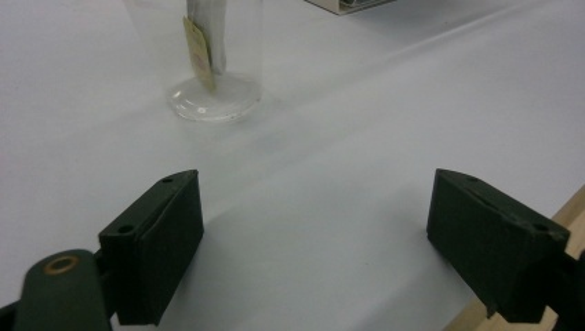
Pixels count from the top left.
camera proximity point (308, 276) vs the yellow tag at (200, 51): point (308, 276)
point (438, 98) vs point (462, 61) nearer camera: point (438, 98)
distance to point (83, 211) minus distance to point (491, 262) (millimetres): 40
deeper of point (549, 77) and point (112, 202): point (549, 77)
Euclidean distance point (83, 211) to the yellow tag at (200, 51) (millimetres): 75
